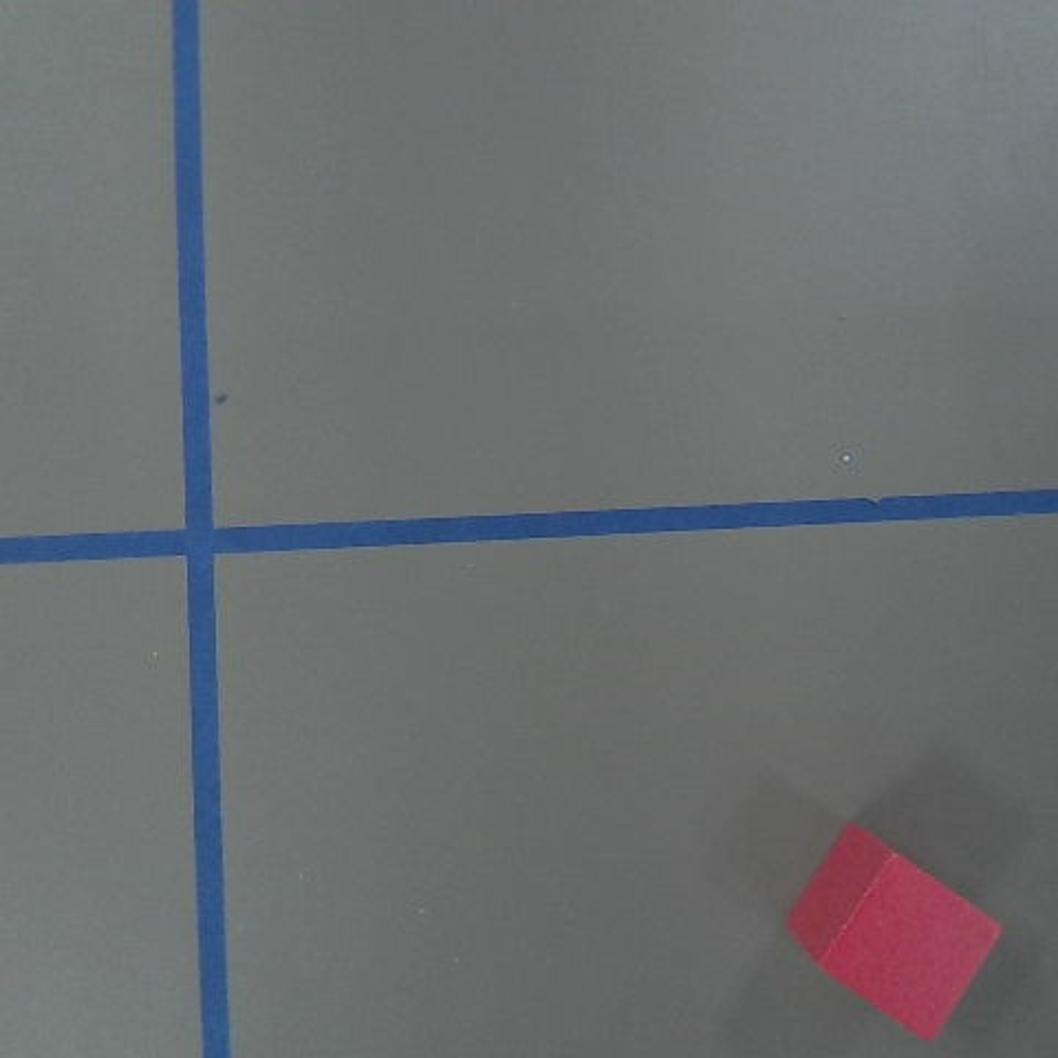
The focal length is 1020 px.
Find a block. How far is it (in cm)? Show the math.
Location: (871, 915)
Edge pixels: (812, 879), (967, 984)
Size in pixels = √((967 - 812)² + (984 - 879)²) = 187 px
Real size ≈ 6.7 cm
Depth = focal length × real size / size in pixels = 1020 × 6.7 / 187 = 36.5 cm
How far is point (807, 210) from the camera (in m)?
0.426
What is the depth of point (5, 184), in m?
0.395
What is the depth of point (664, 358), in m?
0.417
